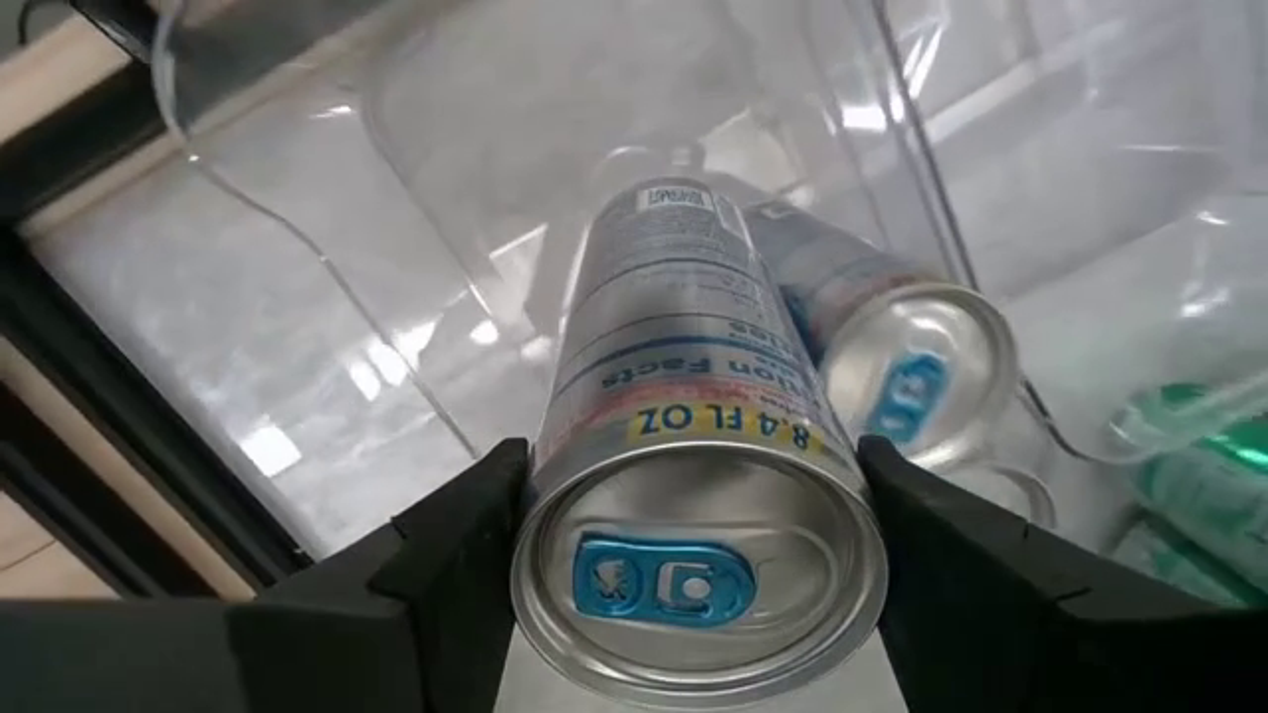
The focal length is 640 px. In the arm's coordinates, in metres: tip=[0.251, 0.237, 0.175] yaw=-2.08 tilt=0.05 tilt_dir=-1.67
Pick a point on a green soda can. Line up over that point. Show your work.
Green soda can: pixel (1156, 551)
Where the gripper would land: (697, 473)
Offset right in the picture ≈ 0.272 m
Offset up in the picture ≈ -0.151 m
Picture right, in the arm's axes = (cos(yaw), sin(yaw)) = (cos(-2.08), sin(-2.08)) = (-0.487, -0.873)
Picture up, in the arm's axes = (-sin(yaw), cos(yaw)) = (0.873, -0.487)
Move = offset right * picture right + offset up * picture up = 0.272 * (-0.487, -0.873) + (-0.151) * (0.873, -0.487) = (-0.264, -0.164) m
Goal = tip + move = (0.251, 0.237) + (-0.264, -0.164) = (-0.013, 0.073) m
Length of the move = sqrt((-0.264)^2 + (-0.164)^2) = 0.311 m
Lined up before moving (within 0.02 m)? 0.311 >= 0.02, so no
